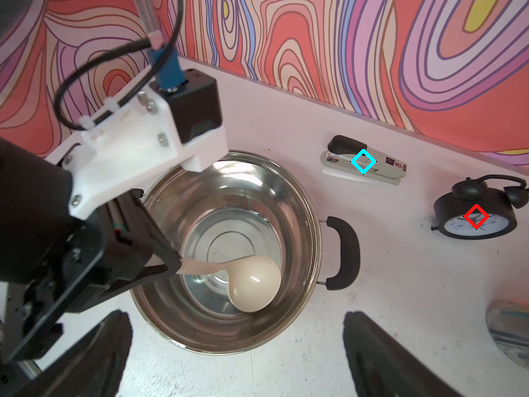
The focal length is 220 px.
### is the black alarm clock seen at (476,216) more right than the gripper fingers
yes

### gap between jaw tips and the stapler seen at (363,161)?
42.7 cm

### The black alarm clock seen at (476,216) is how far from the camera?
33.3 cm

